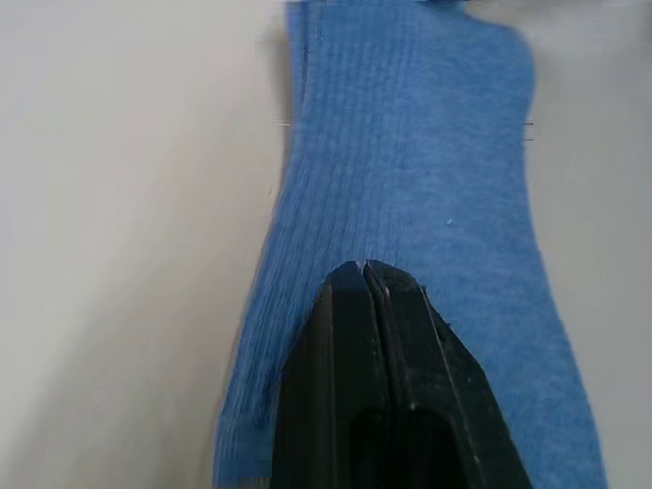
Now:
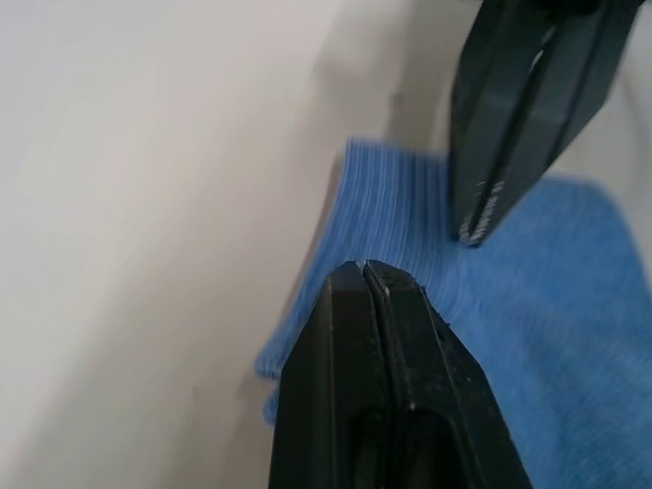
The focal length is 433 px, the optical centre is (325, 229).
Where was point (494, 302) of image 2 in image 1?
hidden
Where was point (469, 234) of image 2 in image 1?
moved
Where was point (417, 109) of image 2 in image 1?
hidden
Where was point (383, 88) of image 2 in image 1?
hidden
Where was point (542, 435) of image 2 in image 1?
hidden
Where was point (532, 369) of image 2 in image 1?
hidden
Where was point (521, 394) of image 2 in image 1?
hidden
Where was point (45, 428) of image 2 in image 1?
out of view
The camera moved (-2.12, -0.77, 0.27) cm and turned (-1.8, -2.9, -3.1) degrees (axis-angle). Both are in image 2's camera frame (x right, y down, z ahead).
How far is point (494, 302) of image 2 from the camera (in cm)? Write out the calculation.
Same point in image 1: hidden, so can't triangulate
Depth by eye: about 11.0 cm
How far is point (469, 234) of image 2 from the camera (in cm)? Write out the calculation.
Same point in image 1: it moved, so can't triangulate
Depth by eye: about 9.7 cm
